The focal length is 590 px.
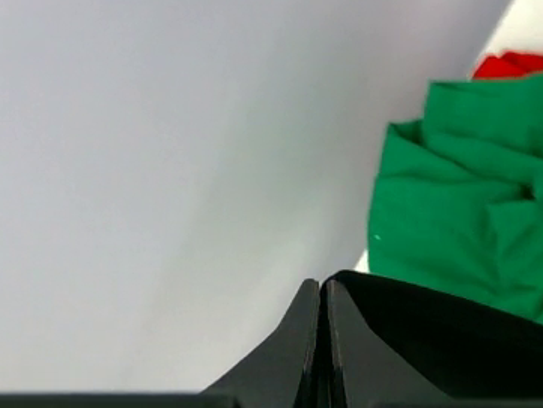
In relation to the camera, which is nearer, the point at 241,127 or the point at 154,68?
the point at 154,68

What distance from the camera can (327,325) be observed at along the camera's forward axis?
0.374 feet

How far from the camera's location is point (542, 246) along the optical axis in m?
0.362

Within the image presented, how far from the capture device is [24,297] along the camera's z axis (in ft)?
1.513

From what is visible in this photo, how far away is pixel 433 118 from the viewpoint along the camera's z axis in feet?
1.592

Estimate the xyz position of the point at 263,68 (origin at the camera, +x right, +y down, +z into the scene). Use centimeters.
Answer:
(-0.5, -10.6, 46.9)

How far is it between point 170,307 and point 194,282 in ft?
0.101

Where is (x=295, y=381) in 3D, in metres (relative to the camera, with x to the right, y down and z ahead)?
(0.004, 0.026, 0.086)

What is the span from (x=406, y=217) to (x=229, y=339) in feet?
0.733

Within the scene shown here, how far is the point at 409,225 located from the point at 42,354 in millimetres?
315

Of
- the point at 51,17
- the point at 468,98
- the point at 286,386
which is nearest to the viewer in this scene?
the point at 286,386

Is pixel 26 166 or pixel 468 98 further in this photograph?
pixel 468 98

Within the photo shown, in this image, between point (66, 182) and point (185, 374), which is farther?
point (185, 374)

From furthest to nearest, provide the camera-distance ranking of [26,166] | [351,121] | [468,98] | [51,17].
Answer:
[351,121] → [468,98] → [26,166] → [51,17]

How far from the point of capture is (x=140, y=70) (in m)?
0.425

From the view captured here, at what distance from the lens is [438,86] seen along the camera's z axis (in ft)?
1.589

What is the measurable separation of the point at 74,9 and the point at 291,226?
0.865 feet

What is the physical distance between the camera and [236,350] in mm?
597

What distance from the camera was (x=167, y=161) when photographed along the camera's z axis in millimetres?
466

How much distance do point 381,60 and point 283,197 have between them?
5.90 inches

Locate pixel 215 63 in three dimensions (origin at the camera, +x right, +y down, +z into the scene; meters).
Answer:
(-0.040, -0.103, 0.449)

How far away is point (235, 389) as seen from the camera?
8.3cm

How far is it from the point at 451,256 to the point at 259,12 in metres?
0.236
